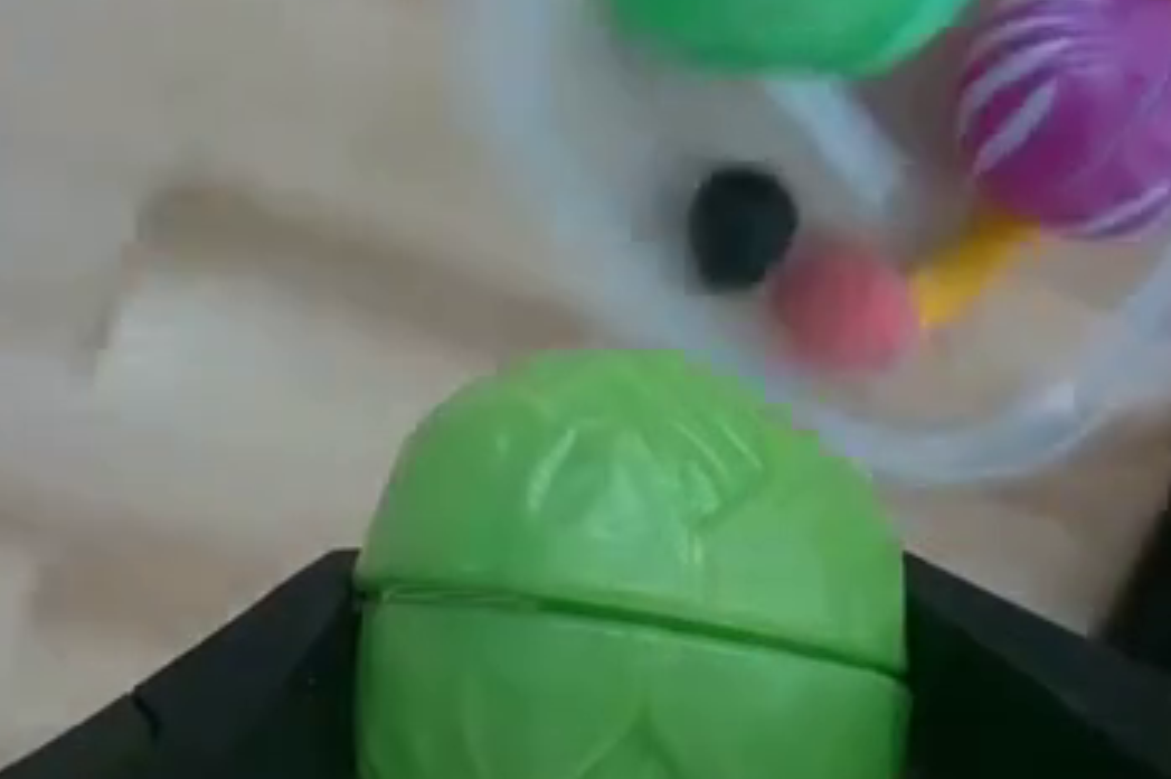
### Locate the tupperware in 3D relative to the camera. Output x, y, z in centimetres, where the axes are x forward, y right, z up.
[28.7, 12.0, 0.1]

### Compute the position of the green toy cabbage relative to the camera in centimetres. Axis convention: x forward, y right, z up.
[8.2, 0.6, -1.7]

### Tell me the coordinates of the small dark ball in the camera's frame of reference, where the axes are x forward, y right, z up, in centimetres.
[23.9, 4.3, 4.3]

